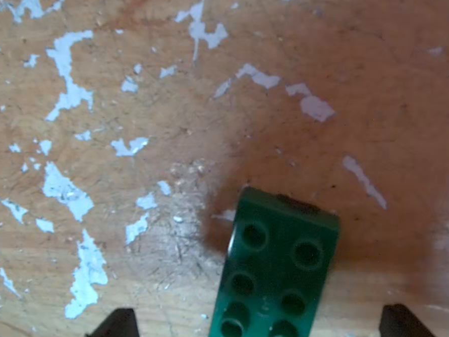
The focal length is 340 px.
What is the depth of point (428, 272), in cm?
10.6
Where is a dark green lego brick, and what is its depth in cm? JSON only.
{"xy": [284, 234], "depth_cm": 10.0}
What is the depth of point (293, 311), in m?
0.10
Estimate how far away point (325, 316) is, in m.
0.12
